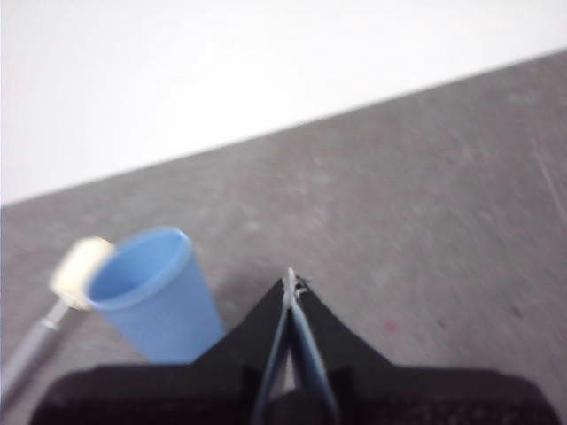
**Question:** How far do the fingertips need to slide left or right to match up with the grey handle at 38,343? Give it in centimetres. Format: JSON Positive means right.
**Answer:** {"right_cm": -26.3}

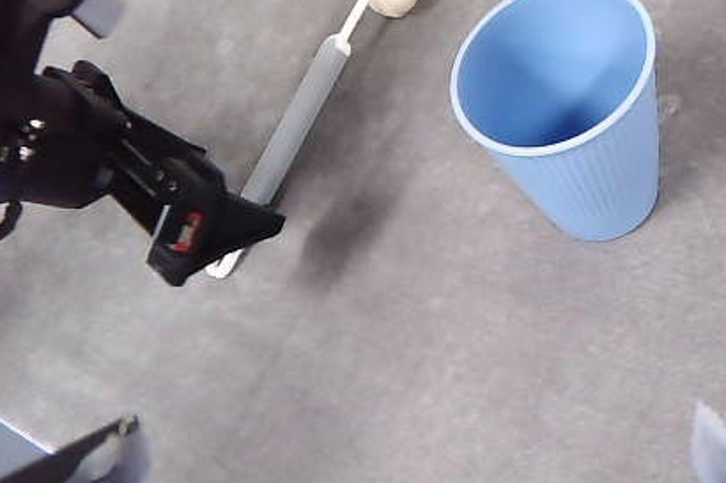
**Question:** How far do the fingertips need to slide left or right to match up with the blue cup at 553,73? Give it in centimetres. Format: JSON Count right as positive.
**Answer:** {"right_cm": 5.8}

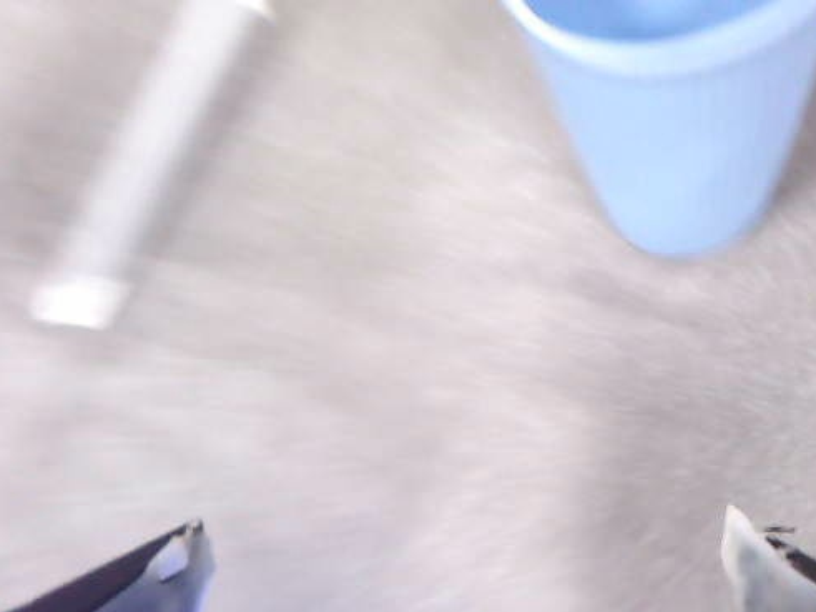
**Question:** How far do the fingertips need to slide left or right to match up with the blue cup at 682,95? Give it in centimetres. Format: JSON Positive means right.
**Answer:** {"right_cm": 4.6}

